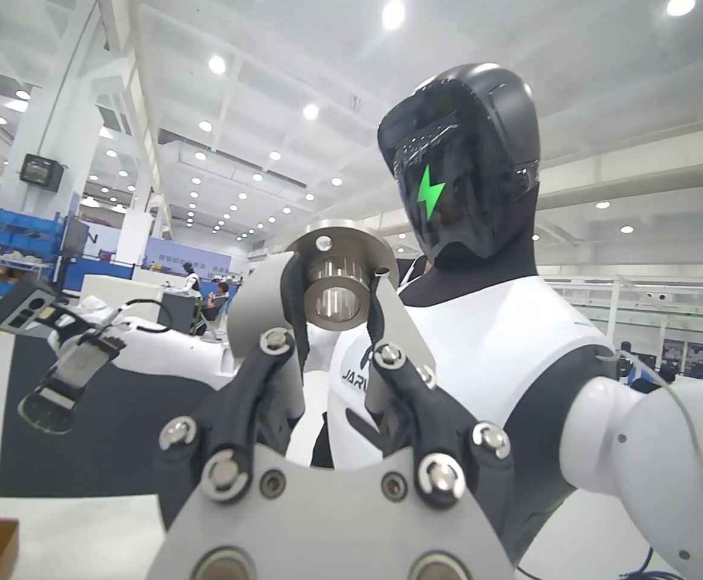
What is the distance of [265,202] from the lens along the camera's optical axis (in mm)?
8230

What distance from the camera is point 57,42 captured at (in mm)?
3679

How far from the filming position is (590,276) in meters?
6.56

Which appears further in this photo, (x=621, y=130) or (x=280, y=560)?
(x=621, y=130)

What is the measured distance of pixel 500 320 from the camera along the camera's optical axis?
0.28 metres

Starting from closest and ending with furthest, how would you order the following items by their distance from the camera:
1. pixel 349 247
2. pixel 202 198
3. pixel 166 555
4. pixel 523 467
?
pixel 166 555 < pixel 349 247 < pixel 523 467 < pixel 202 198

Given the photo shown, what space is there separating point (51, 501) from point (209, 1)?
532.8 centimetres

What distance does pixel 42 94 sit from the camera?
347.9cm

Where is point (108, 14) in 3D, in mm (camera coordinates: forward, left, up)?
(3293, 3360, 3830)

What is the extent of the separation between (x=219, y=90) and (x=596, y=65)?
563.0 cm

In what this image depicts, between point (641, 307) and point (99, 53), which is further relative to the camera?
point (641, 307)

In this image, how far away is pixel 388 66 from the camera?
3.98 meters

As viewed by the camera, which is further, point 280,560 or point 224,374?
point 224,374

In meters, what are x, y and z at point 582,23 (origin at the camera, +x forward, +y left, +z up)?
(2.830, -2.509, 2.869)

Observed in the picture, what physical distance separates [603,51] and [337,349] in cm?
482.3

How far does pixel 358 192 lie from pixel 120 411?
7326 mm

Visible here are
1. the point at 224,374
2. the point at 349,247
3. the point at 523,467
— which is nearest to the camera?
the point at 349,247

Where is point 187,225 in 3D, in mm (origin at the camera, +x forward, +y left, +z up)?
(7823, 4697, 1851)

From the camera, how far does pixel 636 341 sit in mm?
5951

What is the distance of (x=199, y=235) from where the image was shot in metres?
7.88

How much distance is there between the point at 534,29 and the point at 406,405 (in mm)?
4731

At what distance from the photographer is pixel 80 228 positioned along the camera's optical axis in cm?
446.4

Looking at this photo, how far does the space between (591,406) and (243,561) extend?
271 mm
